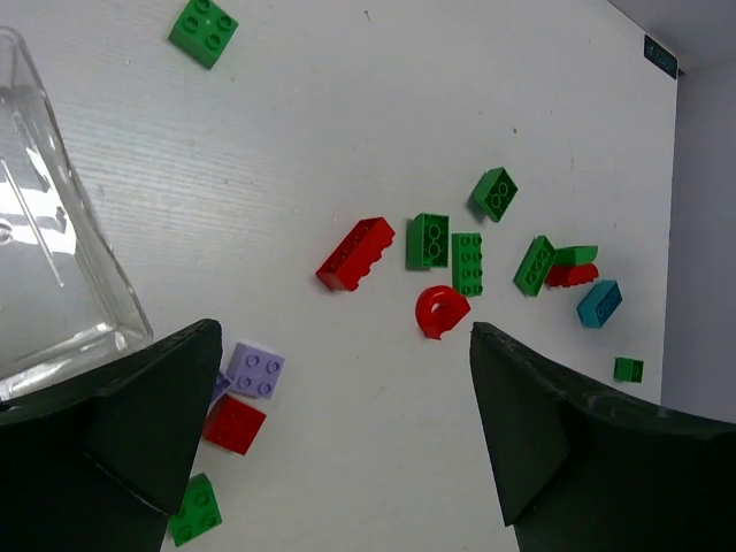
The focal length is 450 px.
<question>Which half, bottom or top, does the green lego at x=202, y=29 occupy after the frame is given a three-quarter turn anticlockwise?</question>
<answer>top</answer>
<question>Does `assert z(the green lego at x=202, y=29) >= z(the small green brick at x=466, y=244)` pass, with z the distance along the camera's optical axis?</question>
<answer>no</answer>
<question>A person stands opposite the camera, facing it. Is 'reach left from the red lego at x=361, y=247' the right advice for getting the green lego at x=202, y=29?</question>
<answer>no</answer>
